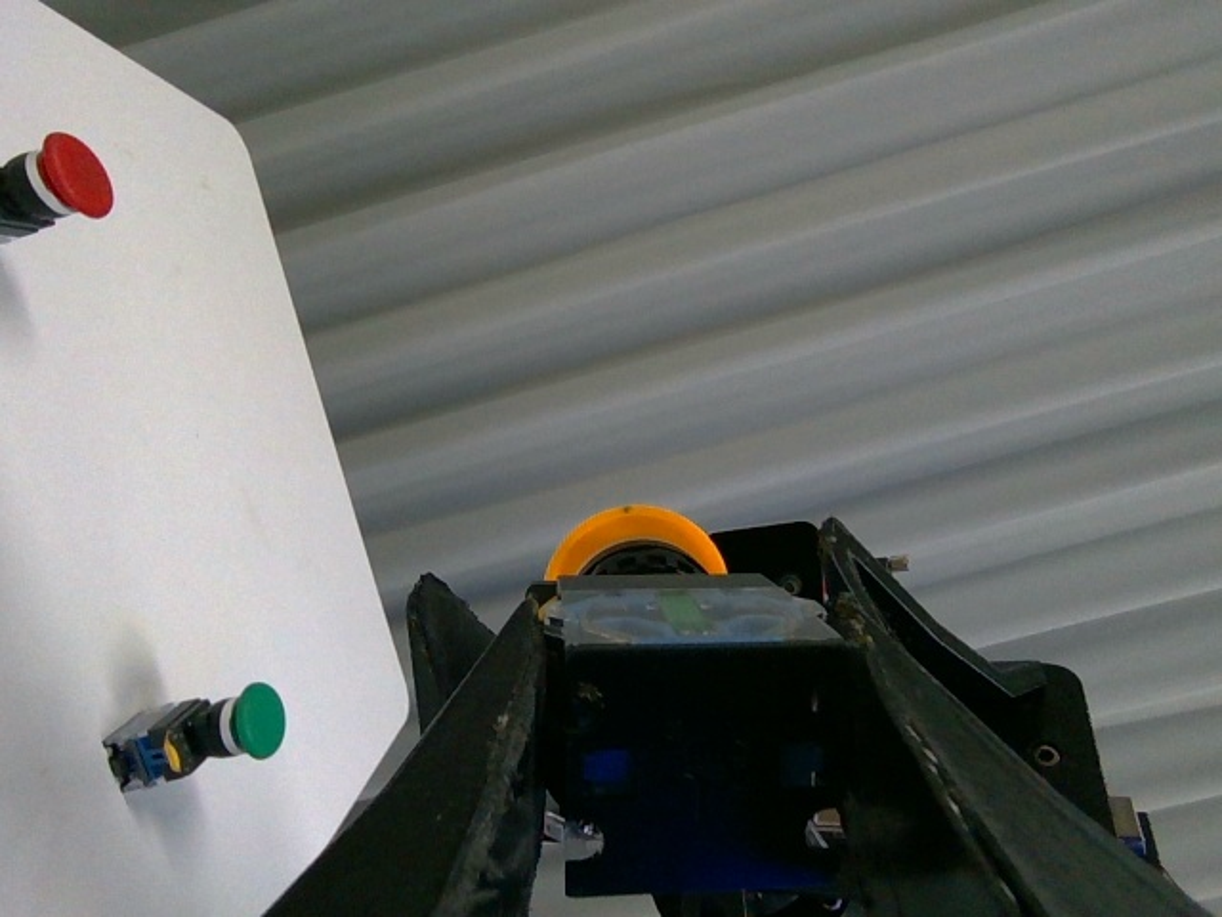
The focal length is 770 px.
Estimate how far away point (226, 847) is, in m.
0.43
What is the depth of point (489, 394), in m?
0.87
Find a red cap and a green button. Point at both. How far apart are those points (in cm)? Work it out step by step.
Red cap: at (73, 172), depth ≈ 33.4 cm
Green button: at (260, 707), depth ≈ 37.7 cm
Offset across the image ≈ 25.8 cm
Depth offset = 37.7 - 33.4 = 4.3 cm
Total distance = √(offset across the image² + depth offset²) = √(25.8² + 4.3²) = 26.2 cm
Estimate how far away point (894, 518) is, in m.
0.91
